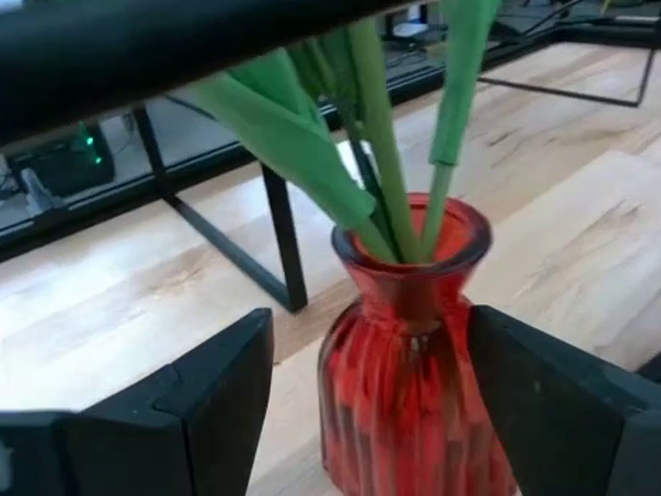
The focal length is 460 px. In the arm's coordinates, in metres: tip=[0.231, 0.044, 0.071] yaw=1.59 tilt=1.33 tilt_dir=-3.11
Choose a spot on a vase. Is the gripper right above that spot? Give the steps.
Vase: at (403, 371)
Spot straight below the gripper: (374, 327)
Gap right in the image ≈ 0.008 m
Gap up in the image ≈ 0.000 m
Image right, in the arm's axes = (cos(yaw), sin(yaw)) = (cos(1.59), sin(1.59)) = (-0.019, 1.000)
Image up, in the arm's axes = (-sin(yaw), cos(yaw)) = (-1.000, -0.019)
Move = gap right * image right + gap up * image up = 0.008 * (-0.019, 1.000) + 0.000 * (-1.000, -0.019) = (0.000, 0.008) m
New position = tip + move = (0.231, 0.044) + (0.000, 0.008) = (0.231, 0.052) m
Distance to move = sqrt(0.000^2 + 0.008^2) = 0.008 m
Lined up (within 0.02 m)? 0.008 < 0.02, so yes
